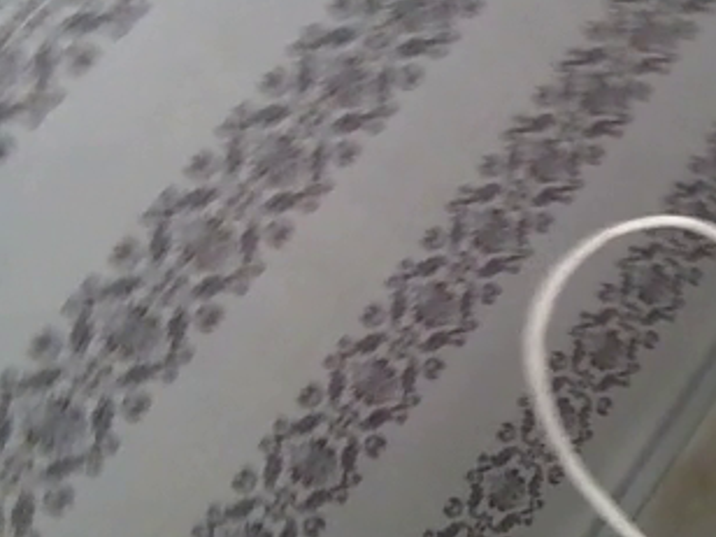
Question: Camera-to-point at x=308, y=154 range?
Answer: 52.2 cm

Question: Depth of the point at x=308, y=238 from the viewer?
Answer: 53.0 cm

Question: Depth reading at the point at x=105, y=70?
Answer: 47.5 cm

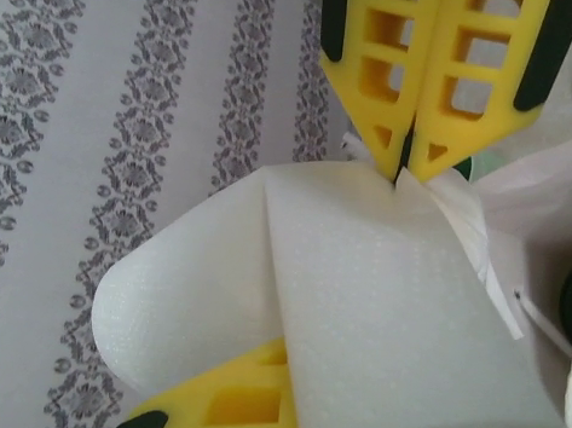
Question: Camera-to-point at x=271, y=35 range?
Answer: 76.2 cm

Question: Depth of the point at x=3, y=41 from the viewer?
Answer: 49.7 cm

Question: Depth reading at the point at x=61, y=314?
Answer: 47.6 cm

